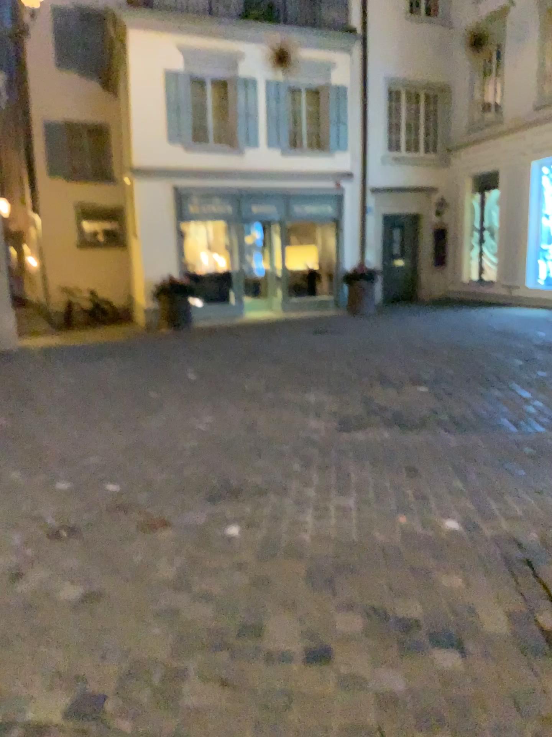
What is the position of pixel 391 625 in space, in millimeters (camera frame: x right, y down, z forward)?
(403, 915, 2137)

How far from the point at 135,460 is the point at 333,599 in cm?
200

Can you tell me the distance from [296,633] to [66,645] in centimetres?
78

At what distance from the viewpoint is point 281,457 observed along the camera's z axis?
12.8 feet

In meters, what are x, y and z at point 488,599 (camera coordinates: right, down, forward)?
(0.79, 0.88, 2.27)

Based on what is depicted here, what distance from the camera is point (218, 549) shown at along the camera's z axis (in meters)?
2.69

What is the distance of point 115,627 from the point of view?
2.17 metres

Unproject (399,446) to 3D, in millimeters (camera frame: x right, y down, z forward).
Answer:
(827, 568, 4082)

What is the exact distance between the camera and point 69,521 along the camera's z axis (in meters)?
3.02

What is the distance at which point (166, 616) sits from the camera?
2.23 m

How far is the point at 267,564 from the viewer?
101 inches

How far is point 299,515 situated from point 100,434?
2.09 m

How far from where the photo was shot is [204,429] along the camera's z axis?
15.2ft

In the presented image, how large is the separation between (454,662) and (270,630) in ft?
2.00

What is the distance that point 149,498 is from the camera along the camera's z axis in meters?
3.30

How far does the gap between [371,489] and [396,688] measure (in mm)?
1514

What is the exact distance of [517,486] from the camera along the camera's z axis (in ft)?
10.9
